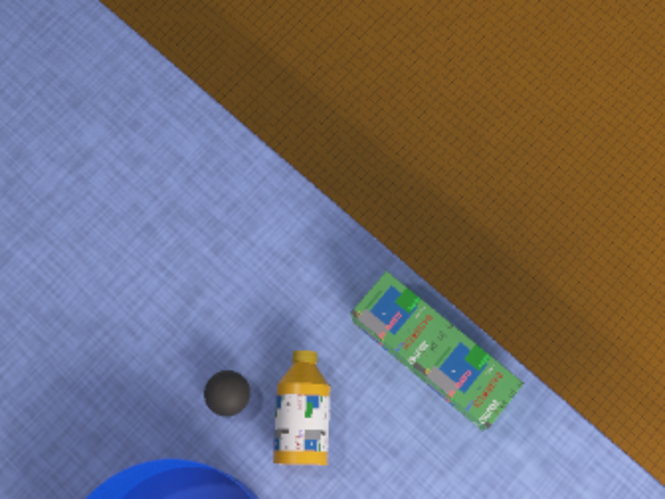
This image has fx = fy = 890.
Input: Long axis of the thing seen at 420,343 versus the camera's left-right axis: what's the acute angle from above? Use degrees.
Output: Roughly 41 degrees
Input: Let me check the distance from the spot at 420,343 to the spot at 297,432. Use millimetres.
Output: Roughly 172 mm
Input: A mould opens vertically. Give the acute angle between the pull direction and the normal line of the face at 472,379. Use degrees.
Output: Roughly 0 degrees
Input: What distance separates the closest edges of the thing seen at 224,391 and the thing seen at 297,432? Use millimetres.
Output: Roughly 32 mm
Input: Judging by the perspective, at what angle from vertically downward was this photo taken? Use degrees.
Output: Roughly 14 degrees
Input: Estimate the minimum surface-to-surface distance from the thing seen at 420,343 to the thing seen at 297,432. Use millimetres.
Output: Roughly 57 mm
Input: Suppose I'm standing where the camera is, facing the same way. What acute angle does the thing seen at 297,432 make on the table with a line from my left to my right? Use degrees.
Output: Roughly 88 degrees
